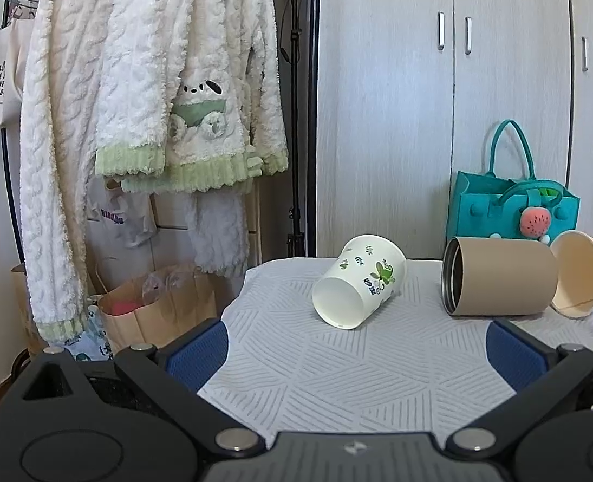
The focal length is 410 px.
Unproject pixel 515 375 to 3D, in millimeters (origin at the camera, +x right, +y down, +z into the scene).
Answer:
(65, 42, 104)

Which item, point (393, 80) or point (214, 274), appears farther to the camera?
point (214, 274)

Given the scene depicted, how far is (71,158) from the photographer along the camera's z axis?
736 millimetres

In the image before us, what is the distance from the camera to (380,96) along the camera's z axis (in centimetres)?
91.3

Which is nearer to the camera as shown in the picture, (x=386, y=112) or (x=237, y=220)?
(x=386, y=112)

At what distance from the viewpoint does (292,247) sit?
1.302m

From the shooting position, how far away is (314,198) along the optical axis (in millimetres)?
977

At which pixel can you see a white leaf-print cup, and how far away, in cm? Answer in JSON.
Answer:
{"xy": [359, 281], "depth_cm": 33.2}

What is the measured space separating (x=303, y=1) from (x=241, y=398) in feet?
3.873

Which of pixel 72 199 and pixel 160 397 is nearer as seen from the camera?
pixel 160 397

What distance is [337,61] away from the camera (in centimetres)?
90.0

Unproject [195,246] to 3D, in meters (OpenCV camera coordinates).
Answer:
(-0.261, 0.014, 1.025)

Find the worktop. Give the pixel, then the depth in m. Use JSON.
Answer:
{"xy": [347, 380], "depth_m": 0.275}

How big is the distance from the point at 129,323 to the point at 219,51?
615 mm

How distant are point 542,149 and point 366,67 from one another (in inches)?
20.00

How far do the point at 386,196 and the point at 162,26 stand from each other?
658 mm

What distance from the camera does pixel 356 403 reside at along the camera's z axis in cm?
25.0

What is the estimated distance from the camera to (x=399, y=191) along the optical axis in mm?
973

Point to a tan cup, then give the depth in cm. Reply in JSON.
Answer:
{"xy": [499, 278], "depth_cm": 32.1}

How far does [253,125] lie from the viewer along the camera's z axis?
0.916 metres
